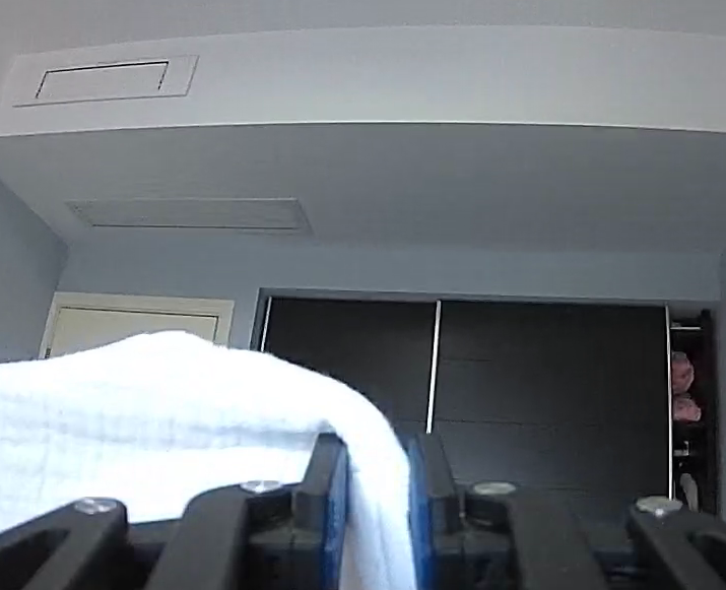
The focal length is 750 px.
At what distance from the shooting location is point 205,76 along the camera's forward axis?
2.365m

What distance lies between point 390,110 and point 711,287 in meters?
1.482

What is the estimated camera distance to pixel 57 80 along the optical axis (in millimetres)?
2497

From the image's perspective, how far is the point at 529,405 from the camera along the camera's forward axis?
2.766 metres

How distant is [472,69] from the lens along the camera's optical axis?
7.197 feet

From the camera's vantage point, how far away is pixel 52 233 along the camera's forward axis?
320.0cm

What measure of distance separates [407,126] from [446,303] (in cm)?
93.9

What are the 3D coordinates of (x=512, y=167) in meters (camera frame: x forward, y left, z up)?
(2.360, -0.471, 0.404)

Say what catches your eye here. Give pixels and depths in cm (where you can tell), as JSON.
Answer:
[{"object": "dark sliding wardrobe", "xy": [527, 390], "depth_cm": 278.9}, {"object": "ceiling vent", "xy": [106, 82], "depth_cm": 244.6}, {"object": "pale door", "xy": [136, 324]}]

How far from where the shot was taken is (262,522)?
0.317 ft

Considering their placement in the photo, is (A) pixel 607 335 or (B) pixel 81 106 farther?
(A) pixel 607 335

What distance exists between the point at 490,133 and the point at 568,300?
918mm

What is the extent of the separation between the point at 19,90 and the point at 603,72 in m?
2.017

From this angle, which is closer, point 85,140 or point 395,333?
point 85,140

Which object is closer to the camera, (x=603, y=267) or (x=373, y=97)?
(x=373, y=97)

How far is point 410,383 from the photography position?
112.99 inches

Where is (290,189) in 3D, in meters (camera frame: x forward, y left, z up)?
(2.649, 0.253, 0.369)

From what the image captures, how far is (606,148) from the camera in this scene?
2.189 m
